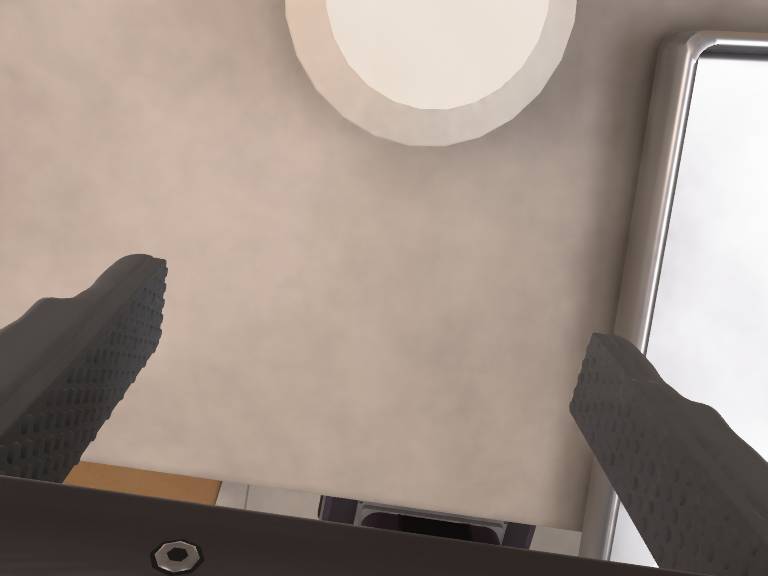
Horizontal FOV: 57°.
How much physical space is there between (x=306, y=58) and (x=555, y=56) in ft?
0.278

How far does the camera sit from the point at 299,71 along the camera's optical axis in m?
0.349

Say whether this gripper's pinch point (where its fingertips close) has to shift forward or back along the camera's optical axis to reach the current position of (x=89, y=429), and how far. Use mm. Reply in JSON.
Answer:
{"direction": "back", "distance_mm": 52}

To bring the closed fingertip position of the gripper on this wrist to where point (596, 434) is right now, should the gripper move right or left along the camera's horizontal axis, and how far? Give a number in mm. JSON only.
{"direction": "right", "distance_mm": 54}

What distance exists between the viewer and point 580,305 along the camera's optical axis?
0.394 metres

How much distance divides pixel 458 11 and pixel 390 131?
0.046m

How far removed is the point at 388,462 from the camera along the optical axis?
42.3 cm

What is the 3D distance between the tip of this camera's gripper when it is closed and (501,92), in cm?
9.9

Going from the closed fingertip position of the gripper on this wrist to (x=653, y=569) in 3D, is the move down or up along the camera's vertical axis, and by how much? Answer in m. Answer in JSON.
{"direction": "down", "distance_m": 0.017}

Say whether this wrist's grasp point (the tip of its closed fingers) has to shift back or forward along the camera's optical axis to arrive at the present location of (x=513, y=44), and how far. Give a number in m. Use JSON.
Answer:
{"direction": "forward", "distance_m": 0.039}

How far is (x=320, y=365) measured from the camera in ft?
1.315

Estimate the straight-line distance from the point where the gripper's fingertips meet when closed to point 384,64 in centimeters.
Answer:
9.3

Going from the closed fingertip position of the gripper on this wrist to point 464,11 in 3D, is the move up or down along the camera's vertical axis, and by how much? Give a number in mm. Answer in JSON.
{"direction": "up", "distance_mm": 100}

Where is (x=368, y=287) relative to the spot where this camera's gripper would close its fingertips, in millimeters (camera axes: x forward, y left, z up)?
(201, 7, 13)

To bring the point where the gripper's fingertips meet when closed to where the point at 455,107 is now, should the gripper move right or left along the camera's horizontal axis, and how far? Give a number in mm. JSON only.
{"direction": "right", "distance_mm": 25}

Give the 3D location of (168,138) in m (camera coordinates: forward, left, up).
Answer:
(0.357, 0.109, 0.076)

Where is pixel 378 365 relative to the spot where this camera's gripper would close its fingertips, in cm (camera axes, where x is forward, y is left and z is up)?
(21.7, 0.1, -3.1)

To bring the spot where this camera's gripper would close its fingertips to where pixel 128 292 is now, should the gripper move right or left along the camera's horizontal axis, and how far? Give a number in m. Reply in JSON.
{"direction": "left", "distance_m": 0.053}

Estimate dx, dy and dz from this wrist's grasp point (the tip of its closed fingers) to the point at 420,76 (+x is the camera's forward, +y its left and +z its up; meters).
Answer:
(0.041, -0.014, 0.081)

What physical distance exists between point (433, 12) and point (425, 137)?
0.141 ft
